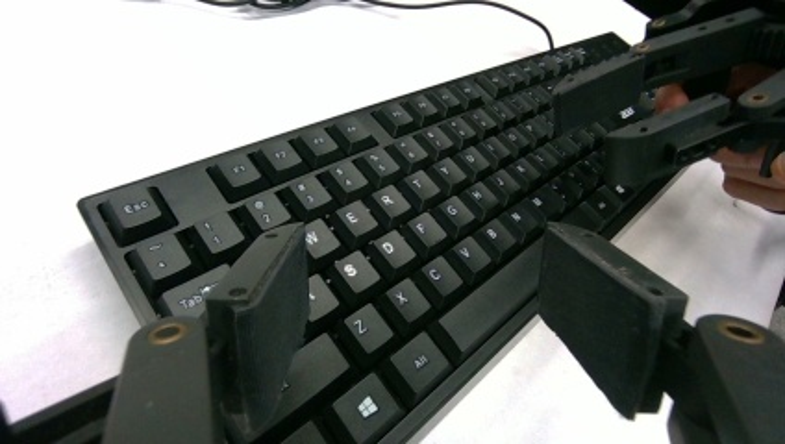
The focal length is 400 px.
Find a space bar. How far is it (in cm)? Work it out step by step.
Location: (474, 319)
Endpoints: (482, 285), (509, 315)
Size in the image = √((509 − 482)² + (315 − 285)²) = 40 px
Actual size ≈ 1.6 cm
Depth = focal length × actual size / size in the image = 400 × 1.6 / 40 = 16.0 cm
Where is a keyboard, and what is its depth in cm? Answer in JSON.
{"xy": [423, 182], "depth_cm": 18.3}
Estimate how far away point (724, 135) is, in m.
0.14
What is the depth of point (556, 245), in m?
0.09
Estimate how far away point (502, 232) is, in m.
0.18
